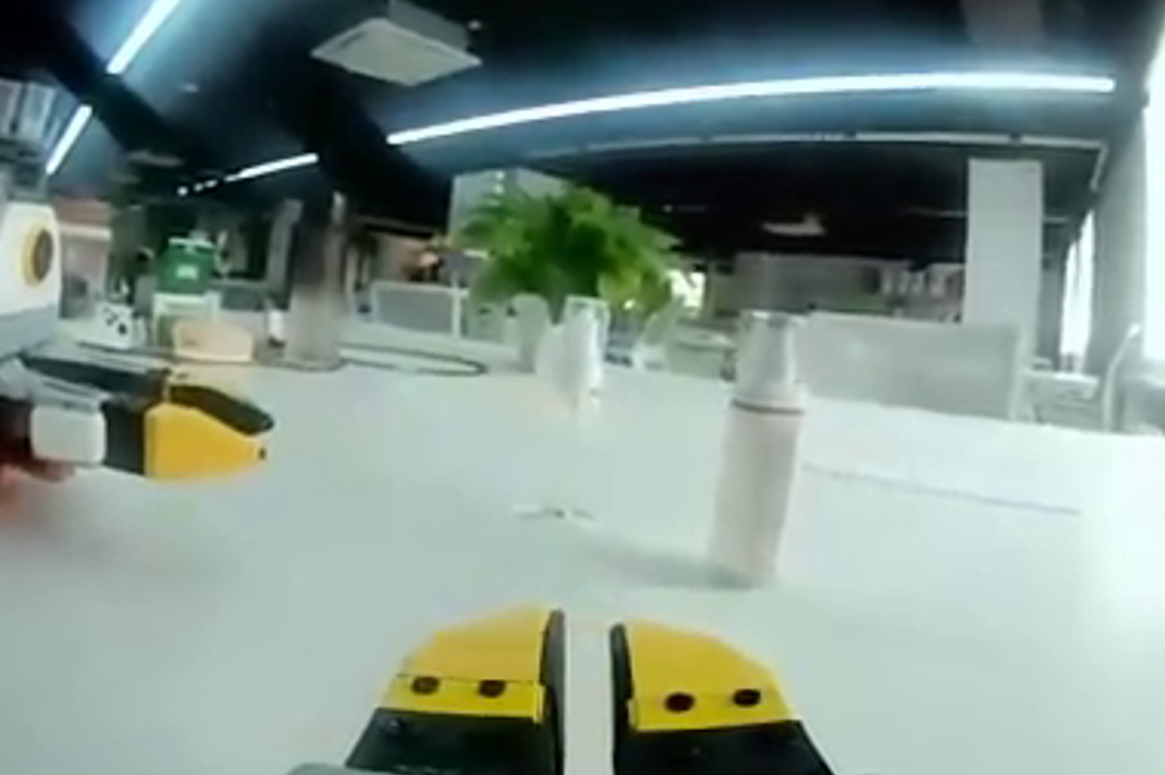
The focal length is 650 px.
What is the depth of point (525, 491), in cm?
38.4
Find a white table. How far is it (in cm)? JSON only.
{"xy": [1074, 718], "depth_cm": 13.5}
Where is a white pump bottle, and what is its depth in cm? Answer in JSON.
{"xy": [755, 448], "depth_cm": 27.2}
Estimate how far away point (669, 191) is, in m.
5.470
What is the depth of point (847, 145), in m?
5.004
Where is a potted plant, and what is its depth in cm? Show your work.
Location: (568, 243)
Edge pixels: (564, 182), (564, 307)
Size in the image = 307 - 182 = 125 px
Actual size ≈ 19.7 cm
Distance = focal length × actual size / size in the image = 650 × 19.7 / 125 = 102.4 cm
